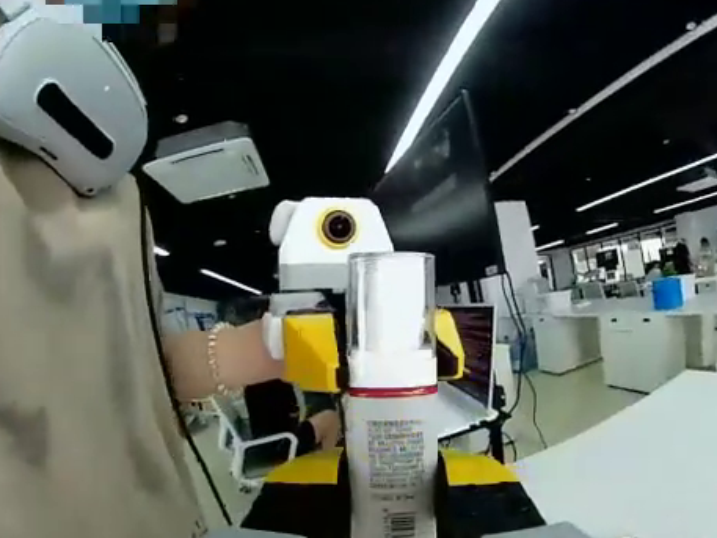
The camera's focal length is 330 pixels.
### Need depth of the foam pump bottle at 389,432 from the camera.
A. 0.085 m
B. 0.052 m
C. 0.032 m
A

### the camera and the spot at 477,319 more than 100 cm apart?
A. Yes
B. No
B

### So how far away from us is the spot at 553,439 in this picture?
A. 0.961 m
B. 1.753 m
B

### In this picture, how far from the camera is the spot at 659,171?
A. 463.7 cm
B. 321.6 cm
B

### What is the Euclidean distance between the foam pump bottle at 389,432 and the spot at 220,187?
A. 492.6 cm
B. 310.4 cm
B

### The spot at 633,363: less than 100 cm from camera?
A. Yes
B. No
B

